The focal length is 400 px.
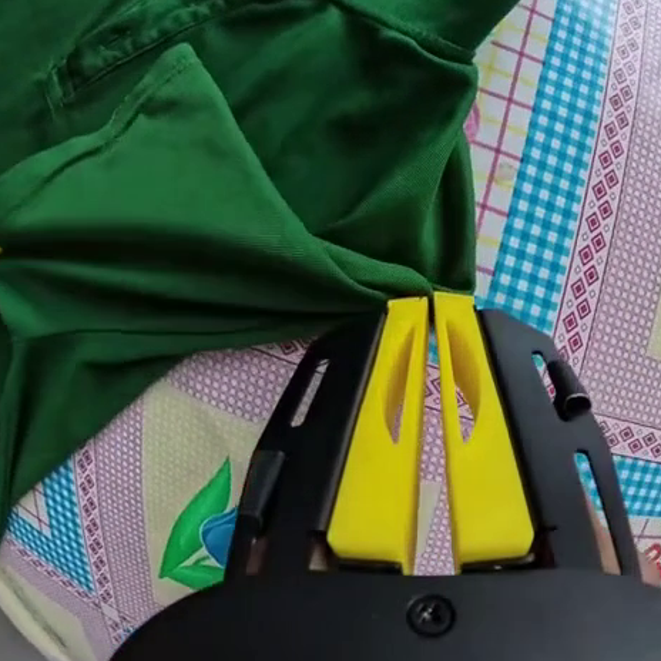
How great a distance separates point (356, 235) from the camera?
21.3 centimetres

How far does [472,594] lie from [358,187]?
20.9cm

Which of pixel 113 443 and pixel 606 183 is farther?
pixel 113 443

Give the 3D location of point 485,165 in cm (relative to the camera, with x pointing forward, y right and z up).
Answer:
(21.3, 8.9, 9.9)

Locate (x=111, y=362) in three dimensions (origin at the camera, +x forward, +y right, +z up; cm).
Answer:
(26.3, -15.3, -2.3)

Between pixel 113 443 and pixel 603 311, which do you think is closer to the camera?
pixel 603 311

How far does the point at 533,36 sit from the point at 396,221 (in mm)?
162

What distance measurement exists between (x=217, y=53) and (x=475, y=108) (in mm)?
175

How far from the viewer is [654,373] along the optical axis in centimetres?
20.6

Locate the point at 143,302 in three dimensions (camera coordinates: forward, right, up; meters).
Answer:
(0.247, -0.121, 0.016)

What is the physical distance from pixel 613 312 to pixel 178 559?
0.377 metres

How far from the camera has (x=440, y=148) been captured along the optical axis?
0.623 ft

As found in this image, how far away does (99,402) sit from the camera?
0.924 ft

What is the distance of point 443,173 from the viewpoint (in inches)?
8.19

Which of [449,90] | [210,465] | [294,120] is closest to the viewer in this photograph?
[449,90]

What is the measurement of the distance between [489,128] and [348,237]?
110mm

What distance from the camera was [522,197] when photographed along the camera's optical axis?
211 mm

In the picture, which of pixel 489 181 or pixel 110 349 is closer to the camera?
pixel 489 181

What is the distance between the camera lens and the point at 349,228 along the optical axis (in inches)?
8.37

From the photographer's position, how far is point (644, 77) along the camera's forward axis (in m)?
0.180

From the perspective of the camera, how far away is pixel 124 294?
0.805ft

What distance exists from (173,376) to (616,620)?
276 millimetres

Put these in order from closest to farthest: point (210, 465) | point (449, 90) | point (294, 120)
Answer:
point (449, 90)
point (294, 120)
point (210, 465)
